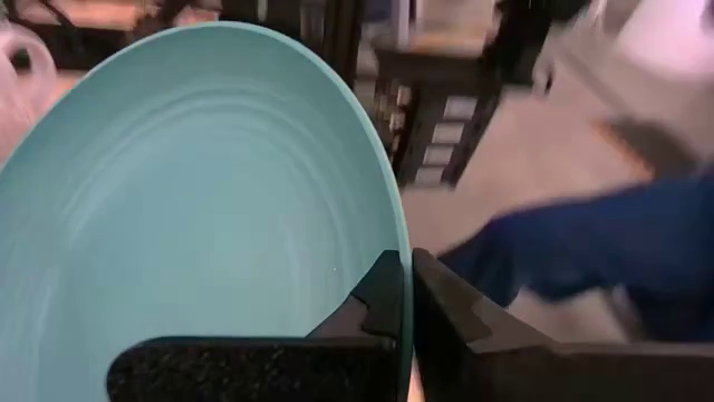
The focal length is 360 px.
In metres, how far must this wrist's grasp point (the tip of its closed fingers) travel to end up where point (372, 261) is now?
0.008

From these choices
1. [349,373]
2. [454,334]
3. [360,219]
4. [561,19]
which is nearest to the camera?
[349,373]

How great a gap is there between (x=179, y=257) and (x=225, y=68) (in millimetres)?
79

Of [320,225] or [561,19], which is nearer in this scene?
[320,225]

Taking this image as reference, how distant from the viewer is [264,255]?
139 mm

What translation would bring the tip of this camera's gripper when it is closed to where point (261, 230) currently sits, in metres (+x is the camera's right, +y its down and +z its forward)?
(-0.049, -0.009, 0.031)

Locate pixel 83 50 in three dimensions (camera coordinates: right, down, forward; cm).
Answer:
(-30.1, -16.6, 38.8)

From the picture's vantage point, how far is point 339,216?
12.4 centimetres

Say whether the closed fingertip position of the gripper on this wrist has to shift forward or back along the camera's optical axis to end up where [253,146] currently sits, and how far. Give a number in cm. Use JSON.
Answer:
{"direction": "forward", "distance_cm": 3.3}

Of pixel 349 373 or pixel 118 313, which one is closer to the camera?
pixel 349 373

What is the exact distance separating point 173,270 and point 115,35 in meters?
0.404

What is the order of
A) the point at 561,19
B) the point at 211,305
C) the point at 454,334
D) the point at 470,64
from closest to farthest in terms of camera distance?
1. the point at 454,334
2. the point at 211,305
3. the point at 561,19
4. the point at 470,64

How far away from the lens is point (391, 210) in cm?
10.0

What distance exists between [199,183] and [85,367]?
88 millimetres

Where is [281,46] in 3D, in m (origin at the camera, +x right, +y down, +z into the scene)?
(-0.027, -0.054, 0.124)

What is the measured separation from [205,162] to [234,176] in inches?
0.62

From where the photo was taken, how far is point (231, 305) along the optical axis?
0.139 m

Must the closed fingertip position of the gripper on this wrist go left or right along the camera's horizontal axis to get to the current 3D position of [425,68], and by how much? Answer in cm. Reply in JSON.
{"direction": "right", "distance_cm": 7.9}

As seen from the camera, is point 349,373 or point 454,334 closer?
point 349,373

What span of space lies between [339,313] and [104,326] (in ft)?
0.448

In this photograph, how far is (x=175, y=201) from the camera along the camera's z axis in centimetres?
15.2

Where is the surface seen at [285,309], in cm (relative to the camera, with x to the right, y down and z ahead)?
(-2.8, 3.9, 13.3)

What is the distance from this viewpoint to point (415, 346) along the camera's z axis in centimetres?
8.8

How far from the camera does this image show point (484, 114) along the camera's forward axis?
0.507 metres

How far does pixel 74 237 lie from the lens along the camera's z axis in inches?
6.23

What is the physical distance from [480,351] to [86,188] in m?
0.177

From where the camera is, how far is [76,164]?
0.511 ft
